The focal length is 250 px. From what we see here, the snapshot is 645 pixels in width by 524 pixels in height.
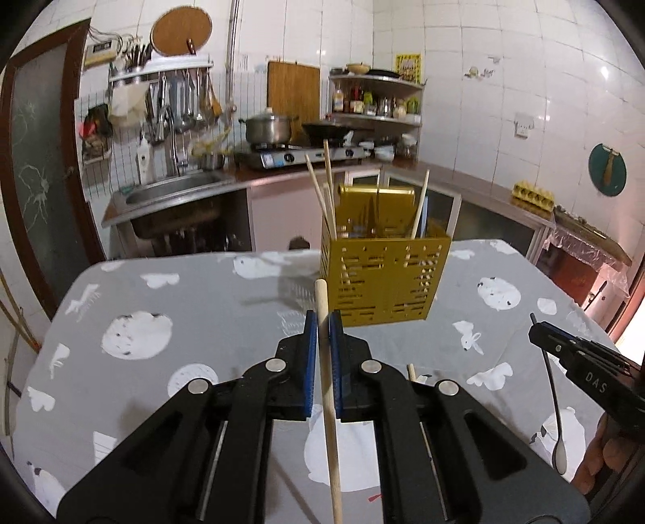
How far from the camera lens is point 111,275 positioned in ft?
1.155

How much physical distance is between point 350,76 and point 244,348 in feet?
6.212

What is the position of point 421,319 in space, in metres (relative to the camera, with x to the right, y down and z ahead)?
(0.142, 0.090, 0.332)

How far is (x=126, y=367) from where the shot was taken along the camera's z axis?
0.701ft

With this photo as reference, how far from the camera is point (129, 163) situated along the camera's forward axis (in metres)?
0.981

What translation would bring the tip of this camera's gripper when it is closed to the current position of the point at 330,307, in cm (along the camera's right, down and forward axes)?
(1.0, 2.7, 16.8)

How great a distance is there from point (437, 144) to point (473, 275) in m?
1.647

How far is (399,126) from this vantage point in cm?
178.2

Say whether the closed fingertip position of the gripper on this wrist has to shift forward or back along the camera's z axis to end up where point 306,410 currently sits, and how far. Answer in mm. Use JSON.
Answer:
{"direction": "back", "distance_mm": 72}

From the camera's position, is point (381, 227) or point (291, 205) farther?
point (291, 205)

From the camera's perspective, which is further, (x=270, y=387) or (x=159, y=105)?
(x=159, y=105)

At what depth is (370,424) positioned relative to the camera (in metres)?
0.200

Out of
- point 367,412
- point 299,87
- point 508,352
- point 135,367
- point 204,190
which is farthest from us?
point 299,87

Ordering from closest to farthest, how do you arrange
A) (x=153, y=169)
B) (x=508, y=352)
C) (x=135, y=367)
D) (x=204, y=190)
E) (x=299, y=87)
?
(x=135, y=367) < (x=508, y=352) < (x=204, y=190) < (x=153, y=169) < (x=299, y=87)

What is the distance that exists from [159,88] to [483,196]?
5.807 feet

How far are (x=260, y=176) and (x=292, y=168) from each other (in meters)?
0.178

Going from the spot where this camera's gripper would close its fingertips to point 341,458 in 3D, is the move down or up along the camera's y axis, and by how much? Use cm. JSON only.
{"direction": "down", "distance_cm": 14.6}

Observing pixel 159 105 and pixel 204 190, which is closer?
pixel 204 190

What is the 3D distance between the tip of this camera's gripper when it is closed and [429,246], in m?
0.194

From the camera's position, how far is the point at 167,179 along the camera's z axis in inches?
41.65

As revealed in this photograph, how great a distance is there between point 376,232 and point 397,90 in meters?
1.881

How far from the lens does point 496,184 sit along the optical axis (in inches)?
54.28

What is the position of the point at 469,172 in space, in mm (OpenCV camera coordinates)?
(1087, -623, 1546)

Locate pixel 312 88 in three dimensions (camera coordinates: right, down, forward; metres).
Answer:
(-0.072, -1.213, 1.509)

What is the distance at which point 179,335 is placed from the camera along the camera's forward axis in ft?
0.907

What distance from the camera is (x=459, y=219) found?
4.046ft

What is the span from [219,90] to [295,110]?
567 millimetres
